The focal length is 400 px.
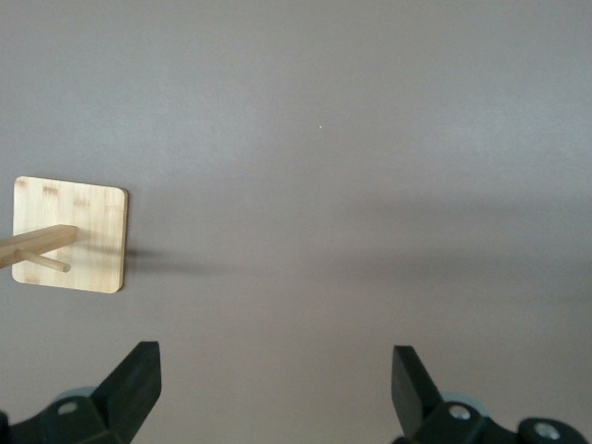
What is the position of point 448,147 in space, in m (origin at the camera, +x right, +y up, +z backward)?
(0.225, 0.110, -0.576)

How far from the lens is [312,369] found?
2.044ft

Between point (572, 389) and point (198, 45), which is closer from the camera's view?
point (198, 45)

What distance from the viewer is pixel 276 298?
60.8cm

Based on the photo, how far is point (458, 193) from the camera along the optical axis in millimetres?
586

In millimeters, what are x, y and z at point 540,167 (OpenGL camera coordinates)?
(366, 81, -580)

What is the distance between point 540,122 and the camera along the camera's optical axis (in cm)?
57.1

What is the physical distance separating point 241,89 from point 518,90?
40.1 cm

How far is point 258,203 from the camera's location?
23.15 inches

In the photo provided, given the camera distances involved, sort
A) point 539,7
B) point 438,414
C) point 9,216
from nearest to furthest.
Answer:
point 438,414 → point 539,7 → point 9,216

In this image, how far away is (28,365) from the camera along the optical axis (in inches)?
24.55

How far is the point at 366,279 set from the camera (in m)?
0.603

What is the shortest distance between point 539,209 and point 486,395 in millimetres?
308

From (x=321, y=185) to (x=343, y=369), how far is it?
29.1 centimetres

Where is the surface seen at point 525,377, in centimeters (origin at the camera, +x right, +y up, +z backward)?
(36.8, -24.9, -62.5)

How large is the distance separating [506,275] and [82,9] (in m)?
0.735

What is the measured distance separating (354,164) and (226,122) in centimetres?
19.5

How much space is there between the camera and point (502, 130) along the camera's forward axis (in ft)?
1.879

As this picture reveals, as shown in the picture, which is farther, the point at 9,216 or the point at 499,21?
the point at 9,216

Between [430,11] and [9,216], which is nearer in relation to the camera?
[430,11]

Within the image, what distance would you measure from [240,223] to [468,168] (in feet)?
1.141

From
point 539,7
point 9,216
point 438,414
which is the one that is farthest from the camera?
point 9,216

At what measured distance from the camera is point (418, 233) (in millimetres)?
594
